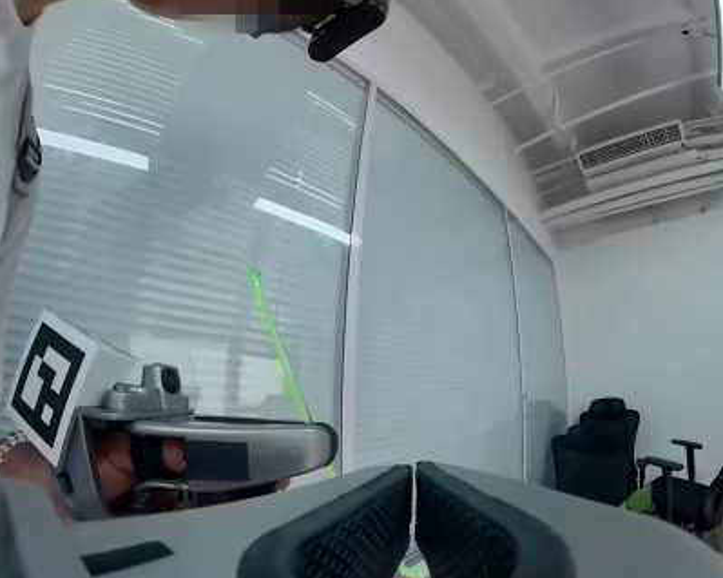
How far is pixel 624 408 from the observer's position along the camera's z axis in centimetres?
138.3

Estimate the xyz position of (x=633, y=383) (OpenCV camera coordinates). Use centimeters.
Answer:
(210.4, 69.9, 143.4)

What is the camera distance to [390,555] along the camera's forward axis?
0.069 m

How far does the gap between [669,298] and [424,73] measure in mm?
2453

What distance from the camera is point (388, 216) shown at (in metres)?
0.871

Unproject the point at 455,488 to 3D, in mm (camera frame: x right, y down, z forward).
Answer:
(27, 61, 68)

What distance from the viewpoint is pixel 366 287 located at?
74.6 centimetres

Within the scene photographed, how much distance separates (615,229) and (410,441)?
106.12 inches

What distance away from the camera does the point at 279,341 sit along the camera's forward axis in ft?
1.896

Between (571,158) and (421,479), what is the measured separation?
2850 mm

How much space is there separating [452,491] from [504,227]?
5.615ft

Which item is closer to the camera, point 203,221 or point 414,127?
point 203,221

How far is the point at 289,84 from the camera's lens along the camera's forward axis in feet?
2.482

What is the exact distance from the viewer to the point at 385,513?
0.071 m

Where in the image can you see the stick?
[278,350]

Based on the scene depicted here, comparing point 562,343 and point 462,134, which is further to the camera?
point 562,343

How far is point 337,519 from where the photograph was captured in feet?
0.187

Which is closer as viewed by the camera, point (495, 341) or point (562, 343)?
point (495, 341)
